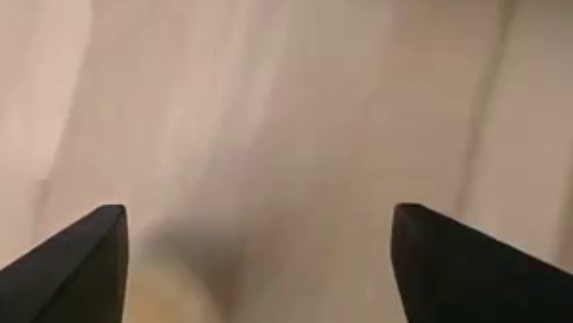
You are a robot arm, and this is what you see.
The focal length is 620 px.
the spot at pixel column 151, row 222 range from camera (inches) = 11.7
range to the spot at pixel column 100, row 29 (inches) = 11.6
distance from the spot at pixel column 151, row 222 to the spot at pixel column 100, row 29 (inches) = 3.9
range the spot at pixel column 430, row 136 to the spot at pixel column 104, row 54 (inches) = 6.3
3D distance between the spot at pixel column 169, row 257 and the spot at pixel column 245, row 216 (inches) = 1.6
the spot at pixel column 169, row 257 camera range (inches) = 11.7
